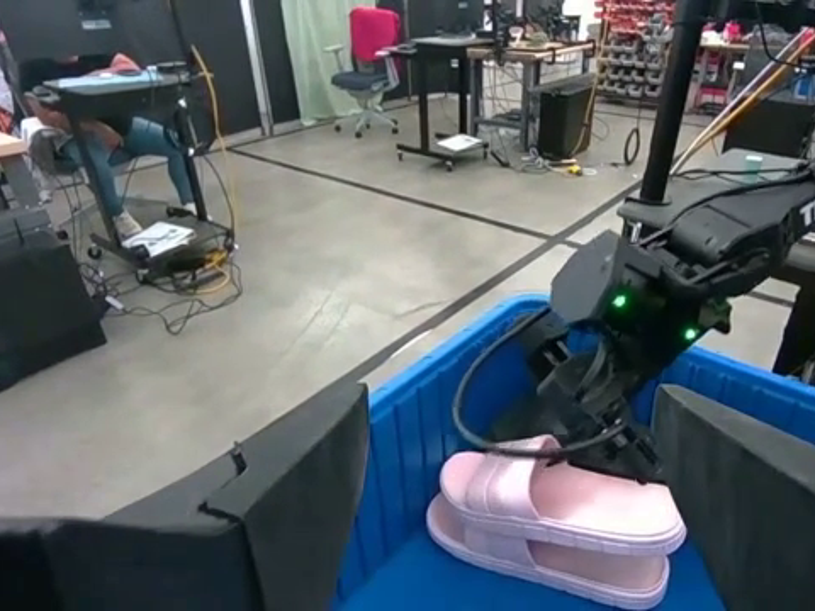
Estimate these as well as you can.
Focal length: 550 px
If the pink slide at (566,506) were slid straight up to the top edge of the photo, would it still be in the right half?
=> Yes.
If the left and right halves of the photo were swapped, would the pink slide end up in the left half?
=> Yes.
